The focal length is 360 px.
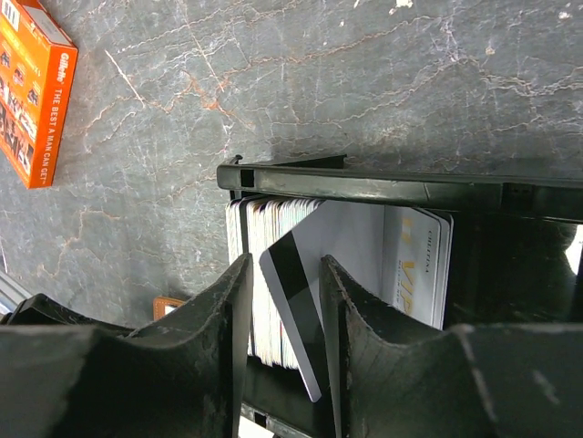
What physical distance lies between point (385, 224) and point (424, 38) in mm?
89

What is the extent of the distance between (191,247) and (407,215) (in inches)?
7.47

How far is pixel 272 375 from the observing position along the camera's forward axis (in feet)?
0.60

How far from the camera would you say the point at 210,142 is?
25.5cm

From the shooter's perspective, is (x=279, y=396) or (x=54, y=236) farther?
(x=54, y=236)

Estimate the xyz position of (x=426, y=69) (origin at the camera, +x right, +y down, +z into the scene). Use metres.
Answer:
(0.064, -0.071, 0.166)

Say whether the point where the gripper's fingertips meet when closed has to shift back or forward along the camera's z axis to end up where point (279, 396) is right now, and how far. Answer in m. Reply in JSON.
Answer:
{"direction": "forward", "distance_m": 0.022}

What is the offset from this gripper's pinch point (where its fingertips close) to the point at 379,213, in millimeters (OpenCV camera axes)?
(46, -21, 26)

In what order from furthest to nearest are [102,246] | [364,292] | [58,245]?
[58,245] → [102,246] → [364,292]

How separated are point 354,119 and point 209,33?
0.12 m

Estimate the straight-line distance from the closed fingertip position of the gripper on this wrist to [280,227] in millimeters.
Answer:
20

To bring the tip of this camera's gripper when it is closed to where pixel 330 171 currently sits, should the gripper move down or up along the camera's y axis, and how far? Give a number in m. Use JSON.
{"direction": "up", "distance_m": 0.034}

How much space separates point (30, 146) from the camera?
0.37 m

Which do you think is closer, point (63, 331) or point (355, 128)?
point (63, 331)

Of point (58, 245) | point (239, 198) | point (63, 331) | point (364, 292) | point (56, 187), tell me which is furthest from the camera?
point (58, 245)

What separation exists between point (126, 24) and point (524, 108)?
0.29 m

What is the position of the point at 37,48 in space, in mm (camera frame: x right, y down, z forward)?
(-229, -155, 321)

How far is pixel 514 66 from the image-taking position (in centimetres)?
14.7

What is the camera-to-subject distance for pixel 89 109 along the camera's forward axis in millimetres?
337

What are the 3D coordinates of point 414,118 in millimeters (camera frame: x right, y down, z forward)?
(61, -50, 174)

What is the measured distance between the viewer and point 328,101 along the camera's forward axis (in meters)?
0.20

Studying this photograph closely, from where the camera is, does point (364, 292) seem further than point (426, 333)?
Yes

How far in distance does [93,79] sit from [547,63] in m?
0.34

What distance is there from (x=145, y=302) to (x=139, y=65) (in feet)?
0.71

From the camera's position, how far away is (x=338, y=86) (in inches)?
7.57

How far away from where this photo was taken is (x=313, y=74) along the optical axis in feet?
0.65

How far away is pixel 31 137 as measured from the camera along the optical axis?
14.36 inches
